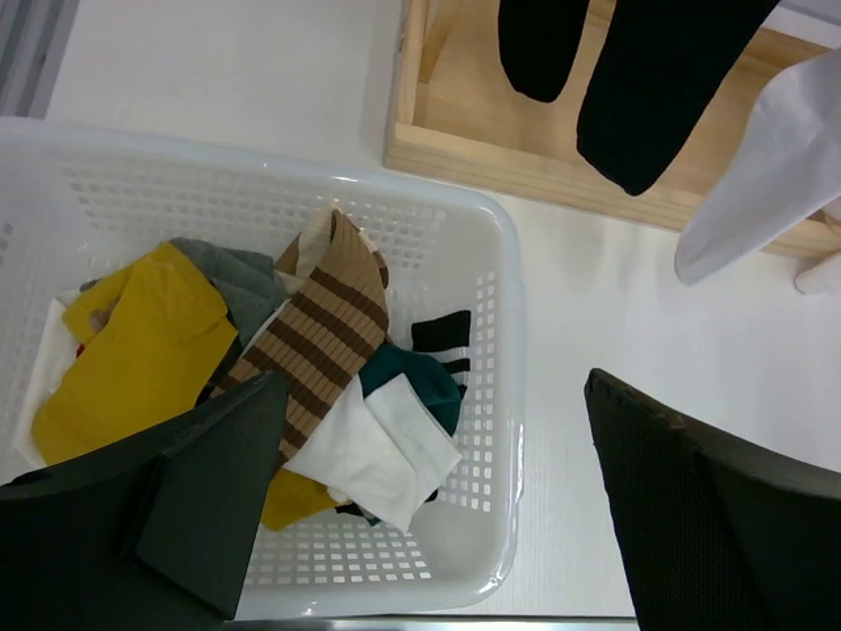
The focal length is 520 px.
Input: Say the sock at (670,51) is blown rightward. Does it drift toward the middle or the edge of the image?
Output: the edge
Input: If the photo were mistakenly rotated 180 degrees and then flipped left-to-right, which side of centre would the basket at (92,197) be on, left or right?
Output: left
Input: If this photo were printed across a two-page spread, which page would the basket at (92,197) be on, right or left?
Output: left
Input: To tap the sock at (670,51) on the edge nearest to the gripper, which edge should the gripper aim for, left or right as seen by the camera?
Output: left
